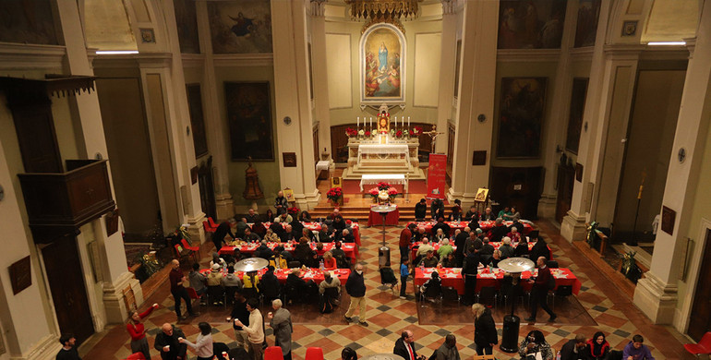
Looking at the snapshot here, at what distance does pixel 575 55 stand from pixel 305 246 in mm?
10766

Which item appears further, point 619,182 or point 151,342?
point 619,182

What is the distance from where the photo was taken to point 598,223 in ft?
43.0

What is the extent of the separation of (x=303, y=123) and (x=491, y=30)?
23.5 ft

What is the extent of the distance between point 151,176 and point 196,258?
2.93 m

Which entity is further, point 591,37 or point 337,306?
point 591,37

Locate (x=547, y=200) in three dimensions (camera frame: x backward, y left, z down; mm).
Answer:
(-15883, -7041, 763)

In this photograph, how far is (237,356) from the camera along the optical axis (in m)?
7.43

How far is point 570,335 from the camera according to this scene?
898cm

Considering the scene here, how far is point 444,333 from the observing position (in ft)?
30.0

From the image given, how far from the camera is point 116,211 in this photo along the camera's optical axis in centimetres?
956

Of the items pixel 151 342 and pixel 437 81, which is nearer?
pixel 151 342

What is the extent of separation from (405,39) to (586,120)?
39.0 ft

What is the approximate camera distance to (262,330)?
761cm

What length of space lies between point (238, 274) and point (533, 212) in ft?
36.5

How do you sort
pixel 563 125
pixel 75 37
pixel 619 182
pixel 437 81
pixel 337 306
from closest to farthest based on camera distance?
1. pixel 75 37
2. pixel 337 306
3. pixel 619 182
4. pixel 563 125
5. pixel 437 81

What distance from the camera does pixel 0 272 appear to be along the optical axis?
669 centimetres

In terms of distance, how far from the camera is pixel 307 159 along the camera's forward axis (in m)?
15.9

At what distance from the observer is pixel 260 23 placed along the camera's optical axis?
14.8 m

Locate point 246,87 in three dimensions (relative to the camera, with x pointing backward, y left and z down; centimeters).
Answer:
(-1545, 391, -332)

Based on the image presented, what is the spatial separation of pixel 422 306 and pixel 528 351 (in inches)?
142

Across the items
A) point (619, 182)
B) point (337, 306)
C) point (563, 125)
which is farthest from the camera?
point (563, 125)

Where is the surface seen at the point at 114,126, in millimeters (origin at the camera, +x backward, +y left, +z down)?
(-13133, 7337, -1641)
